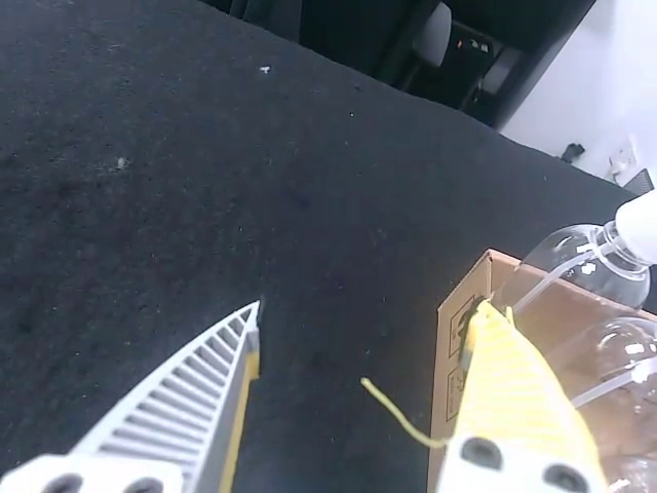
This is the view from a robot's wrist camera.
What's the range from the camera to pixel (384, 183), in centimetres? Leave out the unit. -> 31.3
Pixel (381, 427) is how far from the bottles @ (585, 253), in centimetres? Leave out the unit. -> 10.8
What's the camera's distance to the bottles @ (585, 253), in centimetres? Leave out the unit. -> 16.5
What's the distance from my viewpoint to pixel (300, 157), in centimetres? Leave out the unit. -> 30.6
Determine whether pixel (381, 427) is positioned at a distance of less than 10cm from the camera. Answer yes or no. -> no
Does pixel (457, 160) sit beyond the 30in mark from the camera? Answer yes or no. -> no
